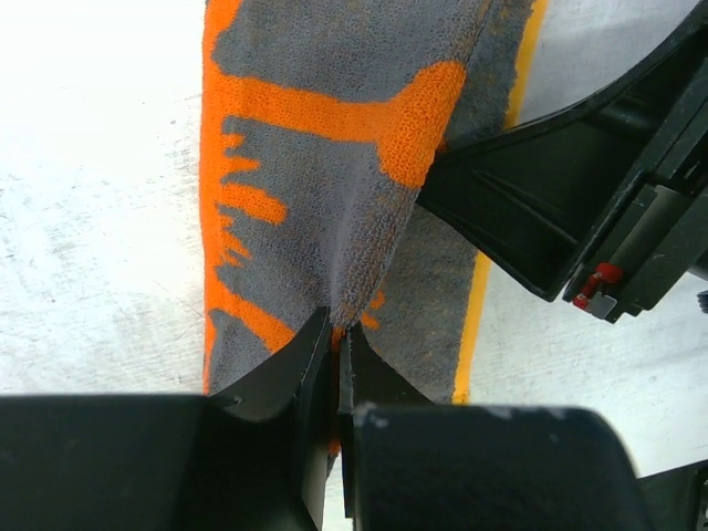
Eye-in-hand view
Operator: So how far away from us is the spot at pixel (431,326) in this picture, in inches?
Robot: 9.4 in
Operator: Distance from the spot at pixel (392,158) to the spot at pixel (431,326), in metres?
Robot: 0.129 m
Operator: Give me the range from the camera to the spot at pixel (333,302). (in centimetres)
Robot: 13.6 cm
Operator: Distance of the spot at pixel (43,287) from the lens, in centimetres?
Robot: 20.2 cm
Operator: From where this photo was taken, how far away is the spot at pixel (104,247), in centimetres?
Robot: 19.9 cm
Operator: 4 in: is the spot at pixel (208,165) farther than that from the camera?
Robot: yes
